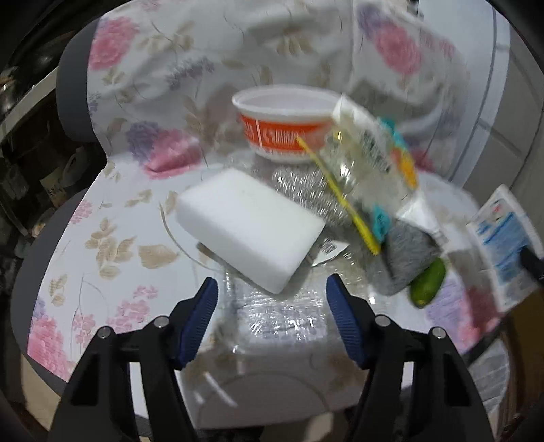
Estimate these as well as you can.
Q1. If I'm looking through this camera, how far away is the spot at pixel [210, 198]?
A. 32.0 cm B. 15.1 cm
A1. B

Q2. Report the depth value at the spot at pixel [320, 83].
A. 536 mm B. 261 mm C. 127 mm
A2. B

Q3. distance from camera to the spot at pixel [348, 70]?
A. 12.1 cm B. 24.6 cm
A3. B

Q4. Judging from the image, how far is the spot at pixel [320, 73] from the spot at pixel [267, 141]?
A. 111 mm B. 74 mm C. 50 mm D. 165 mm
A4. D

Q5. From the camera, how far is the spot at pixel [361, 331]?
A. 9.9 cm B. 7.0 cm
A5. B

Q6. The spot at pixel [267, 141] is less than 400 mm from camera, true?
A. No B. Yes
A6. B

